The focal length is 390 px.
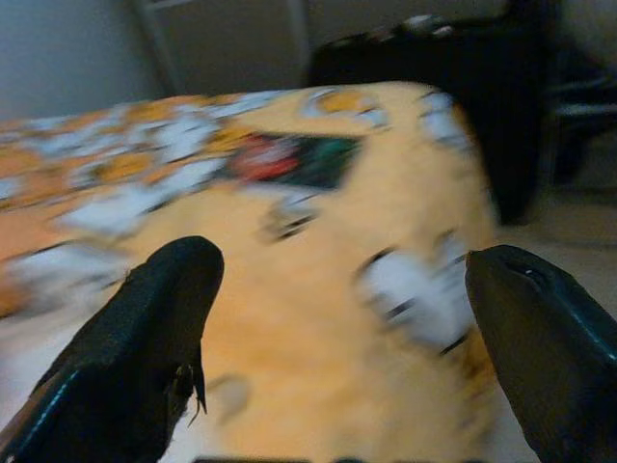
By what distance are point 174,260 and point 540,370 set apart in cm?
7.3

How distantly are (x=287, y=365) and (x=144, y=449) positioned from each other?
236 mm

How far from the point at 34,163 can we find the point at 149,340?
90.8 centimetres

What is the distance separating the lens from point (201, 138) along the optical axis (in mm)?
721

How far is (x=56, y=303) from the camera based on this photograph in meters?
0.404

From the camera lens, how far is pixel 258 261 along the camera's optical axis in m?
0.354

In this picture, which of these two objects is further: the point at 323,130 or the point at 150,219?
the point at 323,130

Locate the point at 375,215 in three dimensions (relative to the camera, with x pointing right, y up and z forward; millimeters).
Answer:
(73, 18, 450)

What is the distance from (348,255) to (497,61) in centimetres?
90.4

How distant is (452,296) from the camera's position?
1.222 feet

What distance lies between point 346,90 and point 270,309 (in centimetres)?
60.1

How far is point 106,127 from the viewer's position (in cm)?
91.3

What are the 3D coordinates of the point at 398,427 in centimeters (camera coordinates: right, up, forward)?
(6.1, -13.9, 27.6)

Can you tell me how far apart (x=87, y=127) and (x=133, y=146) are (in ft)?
0.842

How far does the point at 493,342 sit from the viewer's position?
0.290 ft

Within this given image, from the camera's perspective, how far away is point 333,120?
65.5 centimetres

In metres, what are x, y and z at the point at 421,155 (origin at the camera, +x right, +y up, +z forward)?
(0.160, 0.109, 0.571)

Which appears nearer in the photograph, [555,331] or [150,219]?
[555,331]

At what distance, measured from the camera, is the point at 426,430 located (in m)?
0.291

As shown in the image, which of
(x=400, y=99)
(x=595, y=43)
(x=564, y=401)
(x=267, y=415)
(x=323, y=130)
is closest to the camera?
(x=564, y=401)

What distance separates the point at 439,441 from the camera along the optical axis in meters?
0.295

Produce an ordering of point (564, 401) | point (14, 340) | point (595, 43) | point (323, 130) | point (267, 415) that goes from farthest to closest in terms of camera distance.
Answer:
point (595, 43) > point (323, 130) > point (14, 340) > point (267, 415) > point (564, 401)

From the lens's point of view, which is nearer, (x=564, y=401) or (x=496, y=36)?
(x=564, y=401)
